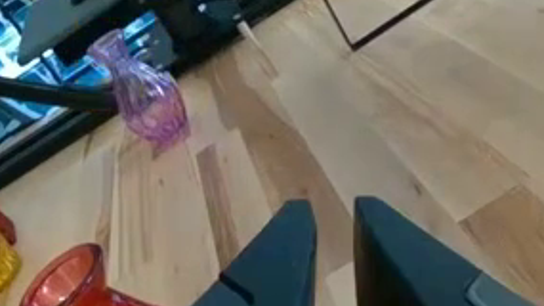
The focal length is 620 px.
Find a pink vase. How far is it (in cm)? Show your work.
Pixel: (149, 100)
Endpoints: (117, 100), (166, 75)
Size in the image = √((166 − 117)² + (100 − 75)²) = 55 px
Real size ≈ 5.2 cm
Distance from the camera = focal length × real size / size in the image = 620 × 5.2 / 55 = 58.6 cm
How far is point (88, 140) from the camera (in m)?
0.729
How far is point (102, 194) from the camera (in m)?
0.585
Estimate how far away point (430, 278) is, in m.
0.074
